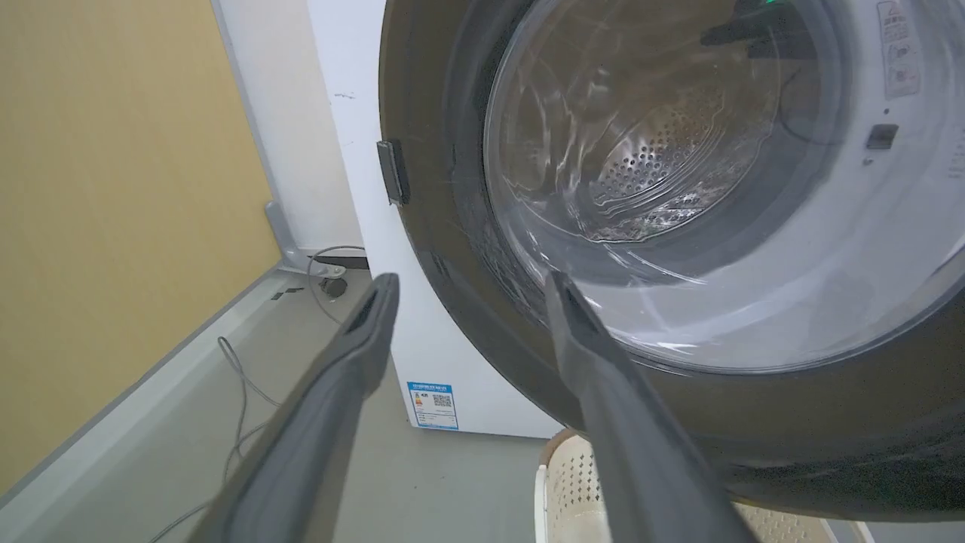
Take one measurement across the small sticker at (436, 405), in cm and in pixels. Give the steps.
Real span ~ 6.5 cm
Endpoints: (413, 405), (454, 405)
Apparent span = 454 - 413 = 41 px
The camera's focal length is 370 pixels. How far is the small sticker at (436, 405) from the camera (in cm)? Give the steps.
Depth = focal length * real span / apparent span = 370 * 6.5 / 41 = 58.7 cm
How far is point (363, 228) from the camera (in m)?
0.41
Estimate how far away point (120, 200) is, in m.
0.64
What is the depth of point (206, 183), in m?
0.81
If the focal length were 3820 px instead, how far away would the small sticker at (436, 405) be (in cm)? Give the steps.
Depth = focal length * real span / apparent span = 3820 * 6.5 / 41 = 605.6 cm
